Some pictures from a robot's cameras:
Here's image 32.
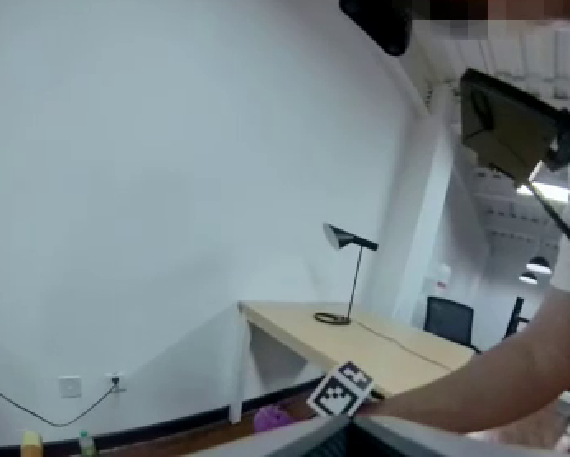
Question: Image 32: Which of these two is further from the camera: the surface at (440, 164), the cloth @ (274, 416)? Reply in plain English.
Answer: Of the surface at (440, 164) and the cloth @ (274, 416), the more distant from the viewpoint is the surface at (440, 164).

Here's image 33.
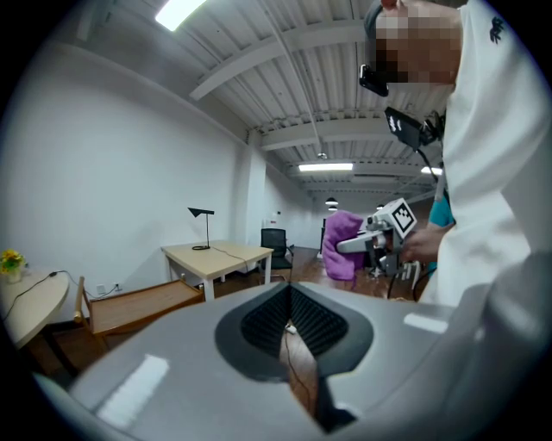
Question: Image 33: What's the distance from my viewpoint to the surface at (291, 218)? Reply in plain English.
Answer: The distance from the camera to the surface at (291, 218) is 4803 millimetres.

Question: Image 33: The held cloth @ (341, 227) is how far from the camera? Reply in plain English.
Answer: The held cloth @ (341, 227) lies at roughly 234 millimetres from the camera.

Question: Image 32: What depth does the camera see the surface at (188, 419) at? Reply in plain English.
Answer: From where the picture was taken, the surface at (188, 419) is about 995 millimetres away.

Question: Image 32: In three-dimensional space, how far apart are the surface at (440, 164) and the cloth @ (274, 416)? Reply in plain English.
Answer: The distance separating the surface at (440, 164) and the cloth @ (274, 416) is roughly 2332 millimetres.

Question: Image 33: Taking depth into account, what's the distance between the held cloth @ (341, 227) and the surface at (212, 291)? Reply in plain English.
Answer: The real-world distance between the held cloth @ (341, 227) and the surface at (212, 291) is approximately 954 millimetres.

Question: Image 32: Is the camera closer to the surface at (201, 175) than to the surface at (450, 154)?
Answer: yes

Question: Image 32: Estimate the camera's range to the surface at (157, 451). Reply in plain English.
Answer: Measured from the camera, the surface at (157, 451) is 813 millimetres away.

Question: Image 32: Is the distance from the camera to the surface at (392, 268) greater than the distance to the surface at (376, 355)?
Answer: yes

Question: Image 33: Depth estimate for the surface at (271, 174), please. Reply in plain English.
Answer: The distance between the lens and the surface at (271, 174) is 3395 millimetres.

